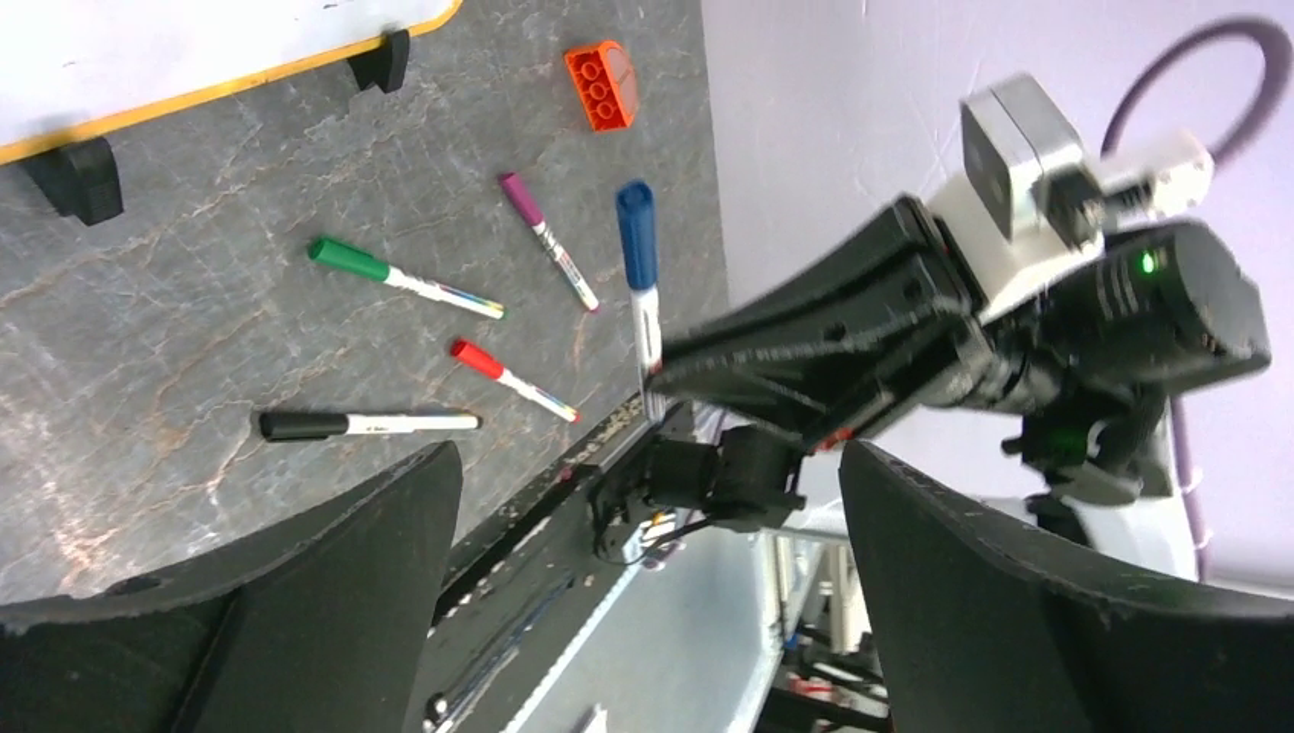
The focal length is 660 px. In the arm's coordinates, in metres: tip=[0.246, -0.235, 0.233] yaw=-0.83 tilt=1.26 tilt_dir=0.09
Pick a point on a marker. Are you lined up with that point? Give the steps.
Marker: at (334, 252)
Spot straight below the gripper: (139, 411)
Error right in the picture: about 0.078 m
Error up in the picture: about 0.071 m
Picture right, in the arm's axes = (cos(yaw), sin(yaw)) = (cos(-0.83), sin(-0.83)) = (0.675, -0.738)
Picture up, in the arm's axes = (-sin(yaw), cos(yaw)) = (0.738, 0.675)
Move = error right * picture right + error up * picture up = 0.078 * (0.675, -0.738) + 0.071 * (0.738, 0.675) = (0.105, -0.010) m
Goal = tip + move = (0.246, -0.235) + (0.105, -0.010) = (0.351, -0.245) m
Length of the move = sqrt(0.105^2 + (-0.010)^2) = 0.105 m
Lined up (within 0.02 m)? 0.105 >= 0.02, so no
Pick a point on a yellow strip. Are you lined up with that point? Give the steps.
Yellow strip: at (96, 129)
Spot straight below the gripper: (139, 411)
Error right in the picture: about -0.022 m
Error up in the picture: about 0.099 m
Picture right, in the arm's axes = (cos(yaw), sin(yaw)) = (cos(-0.83), sin(-0.83)) = (0.675, -0.738)
Picture up, in the arm's axes = (-sin(yaw), cos(yaw)) = (0.738, 0.675)
Move = error right * picture right + error up * picture up = -0.022 * (0.675, -0.738) + 0.099 * (0.738, 0.675) = (0.058, 0.083) m
Goal = tip + move = (0.246, -0.235) + (0.058, 0.083) = (0.304, -0.152) m
Length of the move = sqrt(0.058^2 + 0.083^2) = 0.101 m
Lined up (within 0.02 m)? 0.101 >= 0.02, so no
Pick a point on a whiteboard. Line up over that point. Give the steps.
Whiteboard: at (110, 61)
Spot straight below the gripper: (139, 411)
Error right in the picture: about -0.026 m
Error up in the picture: about 0.116 m
Picture right, in the arm's axes = (cos(yaw), sin(yaw)) = (cos(-0.83), sin(-0.83)) = (0.675, -0.738)
Picture up, in the arm's axes = (-sin(yaw), cos(yaw)) = (0.738, 0.675)
Move = error right * picture right + error up * picture up = -0.026 * (0.675, -0.738) + 0.116 * (0.738, 0.675) = (0.068, 0.097) m
Goal = tip + move = (0.246, -0.235) + (0.068, 0.097) = (0.314, -0.138) m
Length of the move = sqrt(0.068^2 + 0.097^2) = 0.118 m
Already lined up (within 0.02 m)? 0.118 >= 0.02, so no
